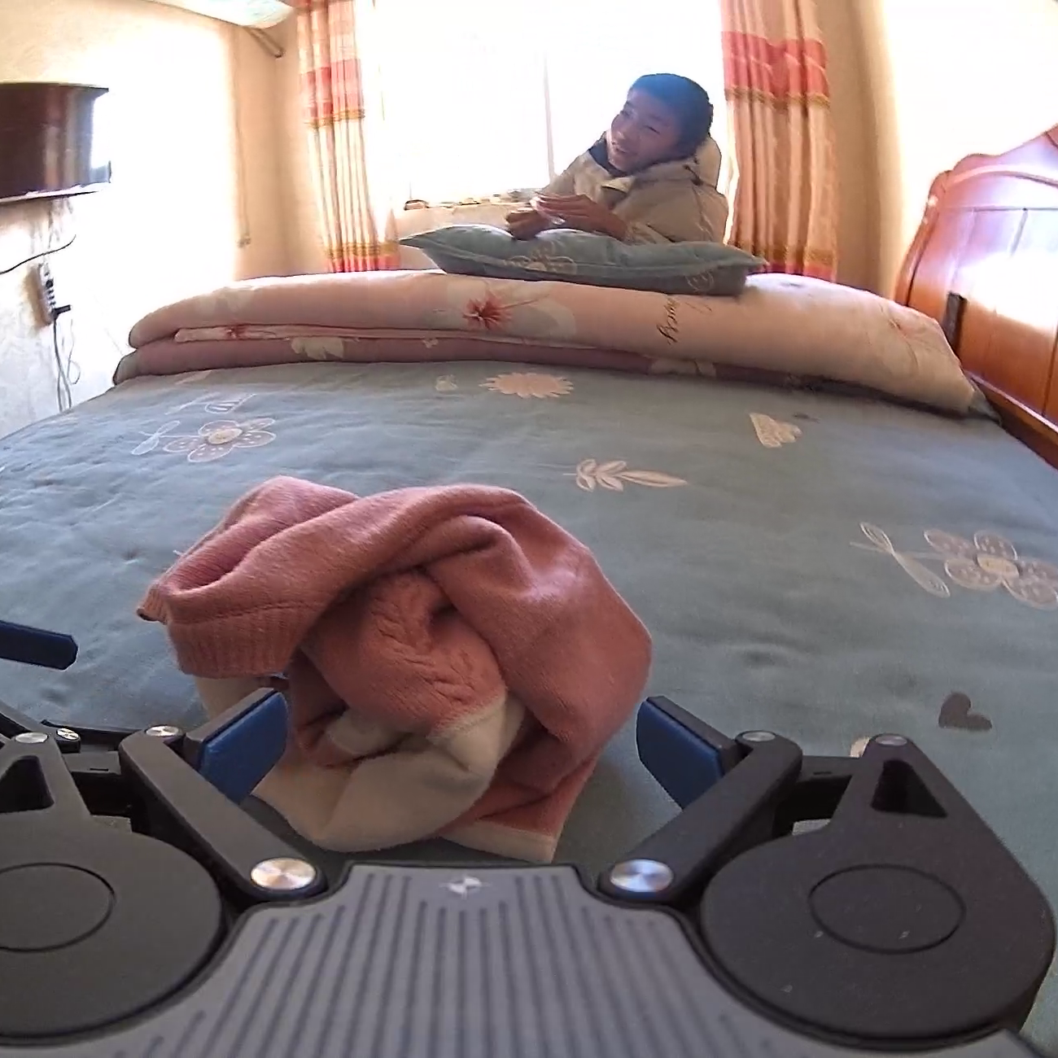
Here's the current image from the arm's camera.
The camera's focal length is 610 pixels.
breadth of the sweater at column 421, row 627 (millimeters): 145
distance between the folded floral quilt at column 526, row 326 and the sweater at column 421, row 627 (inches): 36
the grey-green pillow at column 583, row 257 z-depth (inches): 40
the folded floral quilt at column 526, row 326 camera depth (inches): 40
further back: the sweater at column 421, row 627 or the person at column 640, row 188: person
